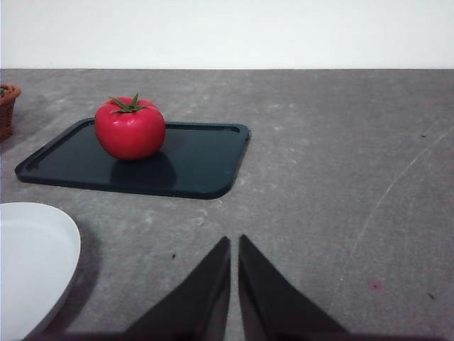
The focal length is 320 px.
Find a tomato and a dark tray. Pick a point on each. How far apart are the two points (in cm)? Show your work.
Tomato: at (130, 124), depth ~ 36.0 cm
Dark tray: at (196, 163), depth ~ 38.3 cm
Difference across the image ~ 8.4 cm
Depth difference = 38.3 - 36.0 = 2.3 cm
Distance = sqrt(difference across the image**2 + depth difference**2) = sqrt(8.4**2 + 2.3**2) = 8.7 cm
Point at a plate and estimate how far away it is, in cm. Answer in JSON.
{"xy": [40, 234], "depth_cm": 29.4}
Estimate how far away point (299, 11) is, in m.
0.623
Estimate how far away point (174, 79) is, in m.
0.668
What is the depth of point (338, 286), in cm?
23.8
